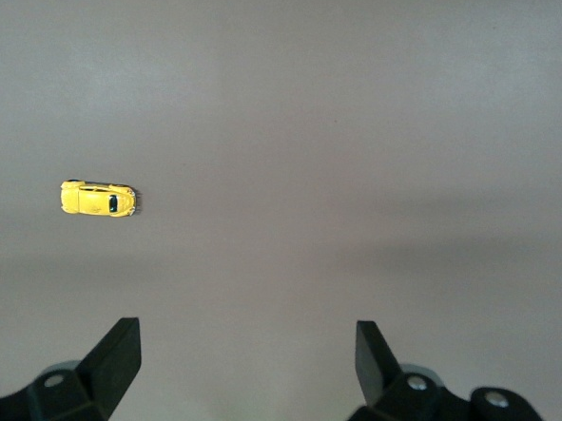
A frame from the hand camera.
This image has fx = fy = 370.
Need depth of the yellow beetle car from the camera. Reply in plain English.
Close to 51.8 cm.
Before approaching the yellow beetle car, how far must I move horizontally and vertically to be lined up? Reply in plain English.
The move is 24.4 cm to the left and 1.3 cm up.
